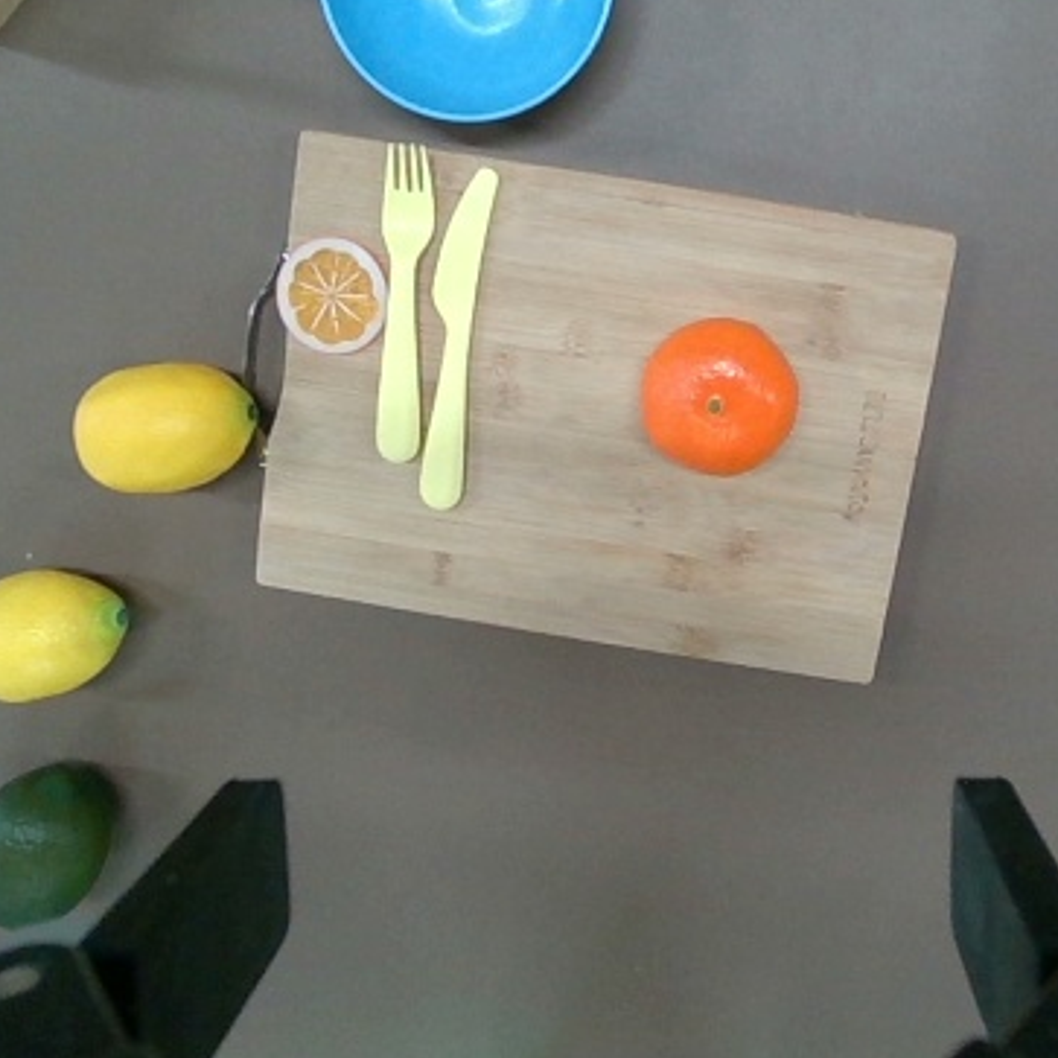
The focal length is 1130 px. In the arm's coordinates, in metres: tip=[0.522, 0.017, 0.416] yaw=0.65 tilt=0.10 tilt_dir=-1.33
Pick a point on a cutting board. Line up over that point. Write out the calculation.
Cutting board: pixel (584, 537)
Going straight down, the gripper lands at: (703, 372)
Offset right in the image: about -0.065 m
Offset up in the image: about -0.095 m
Image right, in the arm's axes = (cos(yaw), sin(yaw)) = (cos(0.65), sin(0.65)) = (0.796, 0.605)
Image up, in the arm's axes = (-sin(yaw), cos(yaw)) = (-0.605, 0.796)
Move = offset right * image right + offset up * image up = -0.065 * (0.796, 0.605) + (-0.095) * (-0.605, 0.796) = (0.006, -0.115) m
Goal = tip + move = (0.522, 0.017) + (0.006, -0.115) = (0.528, -0.098) m
Length of the move = sqrt(0.006^2 + (-0.115)^2) = 0.115 m
Lined up before the move (within 0.02 m)? 0.115 >= 0.02, so no
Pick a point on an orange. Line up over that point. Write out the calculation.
Orange: pixel (721, 394)
Going straight down, the gripper lands at: (703, 372)
Offset right in the image: about 0.008 m
Offset up in the image: about -0.010 m
Image right, in the arm's axes = (cos(yaw), sin(yaw)) = (cos(0.65), sin(0.65)) = (0.796, 0.605)
Image up, in the arm's axes = (-sin(yaw), cos(yaw)) = (-0.605, 0.796)
Move = offset right * image right + offset up * image up = 0.008 * (0.796, 0.605) + (-0.010) * (-0.605, 0.796) = (0.012, -0.003) m
Goal = tip + move = (0.522, 0.017) + (0.012, -0.003) = (0.534, 0.014) m
Length of the move = sqrt(0.012^2 + (-0.003)^2) = 0.012 m
Lined up before the move (within 0.02 m)? 0.012 < 0.02, so yes
